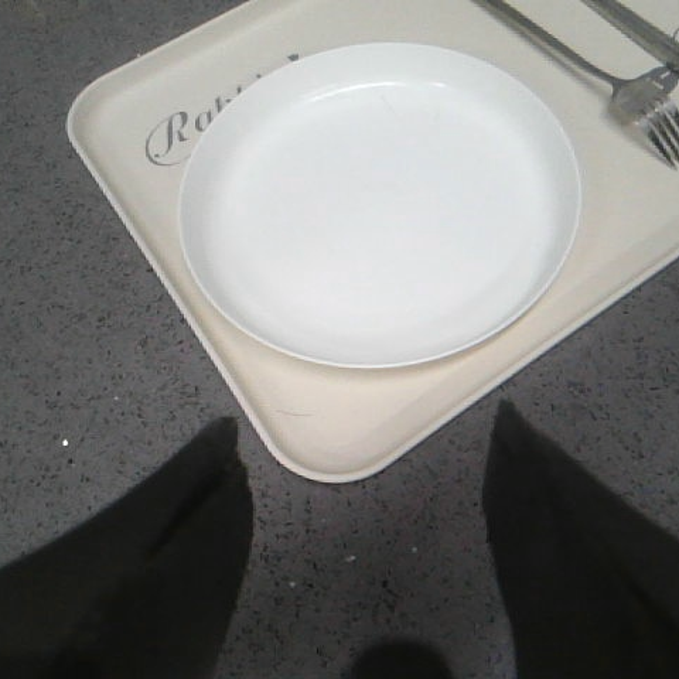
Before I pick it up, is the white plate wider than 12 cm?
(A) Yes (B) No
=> A
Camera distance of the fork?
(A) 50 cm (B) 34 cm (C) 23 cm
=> B
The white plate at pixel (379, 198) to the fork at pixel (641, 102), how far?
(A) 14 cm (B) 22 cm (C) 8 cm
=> A
